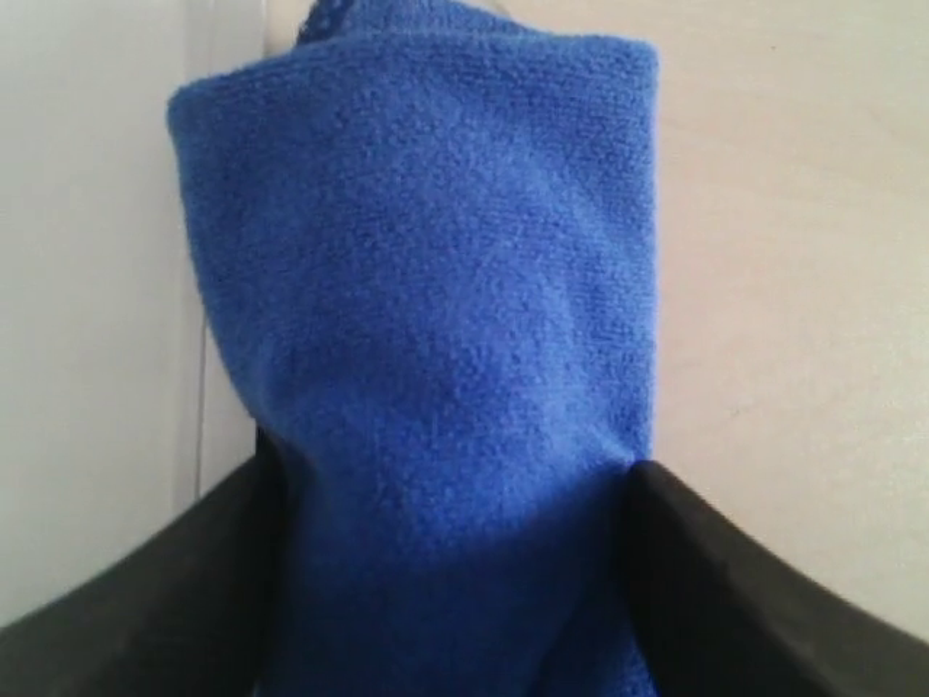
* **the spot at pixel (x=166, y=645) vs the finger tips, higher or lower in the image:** Lower.
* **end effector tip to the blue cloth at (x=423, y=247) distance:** 4.5 cm.
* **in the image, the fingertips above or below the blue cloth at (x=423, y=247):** Below.
